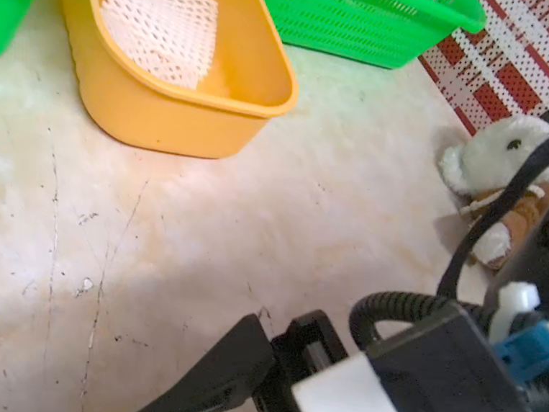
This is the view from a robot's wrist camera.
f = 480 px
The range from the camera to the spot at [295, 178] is forty-five centimetres.
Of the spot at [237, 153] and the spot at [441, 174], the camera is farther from the spot at [441, 174].
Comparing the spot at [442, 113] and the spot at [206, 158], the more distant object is the spot at [442, 113].
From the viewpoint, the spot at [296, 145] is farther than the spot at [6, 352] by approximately twenty-seven centimetres.
